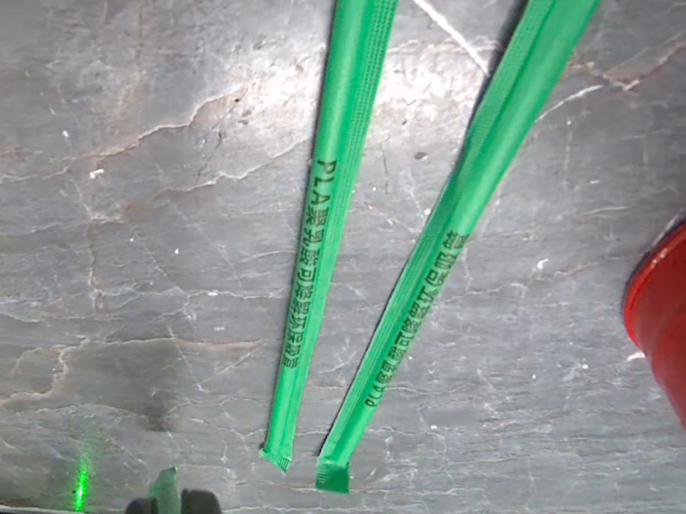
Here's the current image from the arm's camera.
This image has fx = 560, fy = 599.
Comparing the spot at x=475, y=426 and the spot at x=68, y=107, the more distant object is the spot at x=475, y=426.
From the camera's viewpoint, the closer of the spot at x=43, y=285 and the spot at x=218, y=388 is the spot at x=43, y=285.
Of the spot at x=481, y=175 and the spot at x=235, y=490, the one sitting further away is the spot at x=235, y=490.
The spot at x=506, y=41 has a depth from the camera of 13.6 cm.
